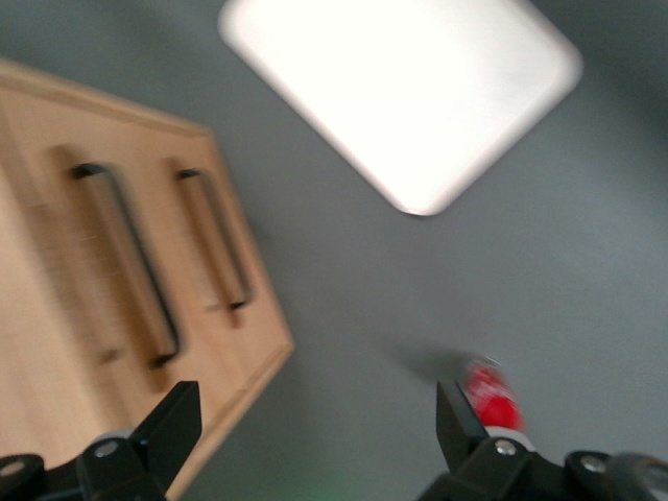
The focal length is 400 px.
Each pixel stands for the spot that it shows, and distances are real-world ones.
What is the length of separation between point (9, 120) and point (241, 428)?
20.85 inches

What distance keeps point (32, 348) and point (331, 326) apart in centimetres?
38.5

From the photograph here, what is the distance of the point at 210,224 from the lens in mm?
495

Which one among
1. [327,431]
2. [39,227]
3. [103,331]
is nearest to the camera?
[39,227]

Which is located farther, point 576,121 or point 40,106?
point 576,121

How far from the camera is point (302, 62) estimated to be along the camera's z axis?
1.762ft

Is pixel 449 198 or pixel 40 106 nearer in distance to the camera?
pixel 40 106

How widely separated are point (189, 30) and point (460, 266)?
0.498m

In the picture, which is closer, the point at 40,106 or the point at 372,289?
the point at 40,106

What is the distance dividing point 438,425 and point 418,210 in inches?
16.93

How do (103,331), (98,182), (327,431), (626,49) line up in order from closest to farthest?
(103,331) < (98,182) < (626,49) < (327,431)

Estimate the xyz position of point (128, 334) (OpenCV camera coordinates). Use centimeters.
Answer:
(-16.6, 6.6, 31.6)

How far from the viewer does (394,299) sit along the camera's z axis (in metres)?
0.565

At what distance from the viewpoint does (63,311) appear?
0.270 meters

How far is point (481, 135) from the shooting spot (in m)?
0.511

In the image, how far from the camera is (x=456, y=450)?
0.110 metres

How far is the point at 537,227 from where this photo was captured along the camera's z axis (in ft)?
1.692

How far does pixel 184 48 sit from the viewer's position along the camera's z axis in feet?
1.846

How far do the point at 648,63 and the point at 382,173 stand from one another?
0.333 metres

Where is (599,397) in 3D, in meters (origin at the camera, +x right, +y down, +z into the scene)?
(0.349, 0.196, 0.533)

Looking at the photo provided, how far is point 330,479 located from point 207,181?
1.603ft

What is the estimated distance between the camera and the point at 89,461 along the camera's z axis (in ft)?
0.311

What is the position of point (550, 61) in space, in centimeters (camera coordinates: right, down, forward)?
(25.7, -23.1, 48.3)
